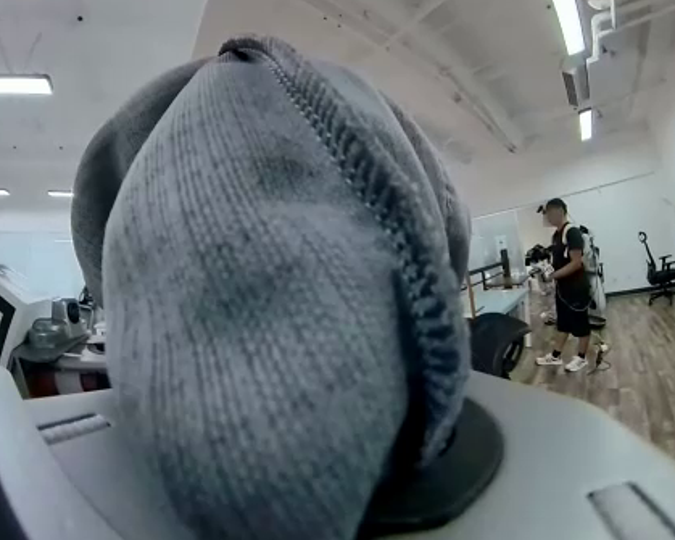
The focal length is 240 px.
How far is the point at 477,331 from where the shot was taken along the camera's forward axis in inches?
29.12

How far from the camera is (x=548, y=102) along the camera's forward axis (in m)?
2.479

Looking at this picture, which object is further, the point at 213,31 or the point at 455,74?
the point at 455,74

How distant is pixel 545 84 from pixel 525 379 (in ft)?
12.222

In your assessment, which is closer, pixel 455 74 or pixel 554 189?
pixel 455 74

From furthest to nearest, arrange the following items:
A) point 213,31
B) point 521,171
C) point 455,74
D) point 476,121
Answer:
point 521,171, point 476,121, point 455,74, point 213,31

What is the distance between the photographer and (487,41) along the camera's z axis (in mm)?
1594

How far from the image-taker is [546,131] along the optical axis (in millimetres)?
3353

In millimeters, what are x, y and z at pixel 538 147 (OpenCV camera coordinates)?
(4288, -2393, 3790)

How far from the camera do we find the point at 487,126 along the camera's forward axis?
3.255 metres

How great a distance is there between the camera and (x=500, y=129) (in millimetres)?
3316

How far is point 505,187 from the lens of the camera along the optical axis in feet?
15.230

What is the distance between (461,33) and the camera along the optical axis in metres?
1.543

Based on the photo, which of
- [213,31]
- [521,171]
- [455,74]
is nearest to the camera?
[213,31]

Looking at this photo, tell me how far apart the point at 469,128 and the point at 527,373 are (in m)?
3.955

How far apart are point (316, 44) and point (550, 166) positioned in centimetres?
500.3

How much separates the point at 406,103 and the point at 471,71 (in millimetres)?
1054

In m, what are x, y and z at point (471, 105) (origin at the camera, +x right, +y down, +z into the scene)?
(1.944, -2.275, 2.691)

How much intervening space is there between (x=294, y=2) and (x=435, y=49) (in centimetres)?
153.9

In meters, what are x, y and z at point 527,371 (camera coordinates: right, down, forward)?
(1.873, 1.090, 2.046)

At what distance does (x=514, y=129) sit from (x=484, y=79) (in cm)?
187.8

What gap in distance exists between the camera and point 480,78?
7.195ft
